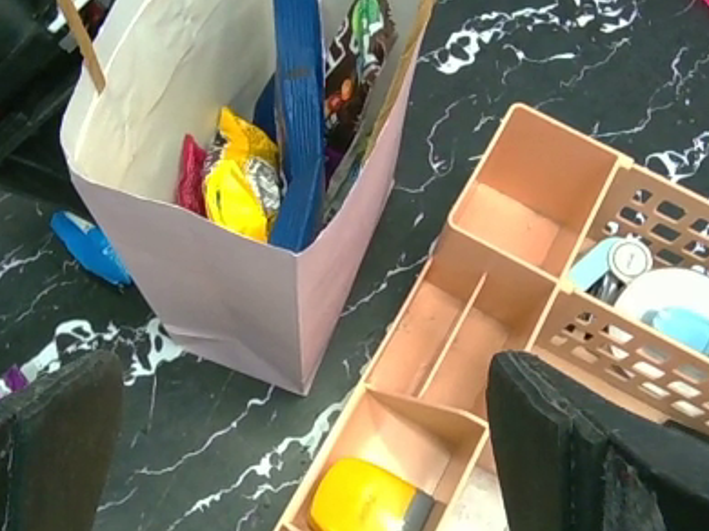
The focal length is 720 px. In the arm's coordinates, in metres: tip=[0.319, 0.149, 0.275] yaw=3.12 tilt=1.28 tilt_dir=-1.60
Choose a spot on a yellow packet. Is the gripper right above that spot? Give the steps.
Yellow packet: pixel (240, 184)
Spot straight below the gripper: (302, 489)
Gap right in the picture ~ -0.028 m
Gap up in the picture ~ 0.113 m
Picture right, in the arm's axes = (cos(yaw), sin(yaw)) = (cos(3.12), sin(3.12)) = (-1.000, 0.022)
Picture up, in the arm's axes = (-sin(yaw), cos(yaw)) = (-0.022, -1.000)
Move = gap right * picture right + gap up * picture up = -0.028 * (-1.000, 0.022) + 0.113 * (-0.022, -1.000) = (0.026, -0.114) m
Goal = tip + move = (0.319, 0.149) + (0.026, -0.114) = (0.345, 0.035) m
Distance to move = sqrt(0.026**2 + (-0.114)**2) = 0.117 m
Lined up (within 0.02 m)? 0.117 >= 0.02, so no
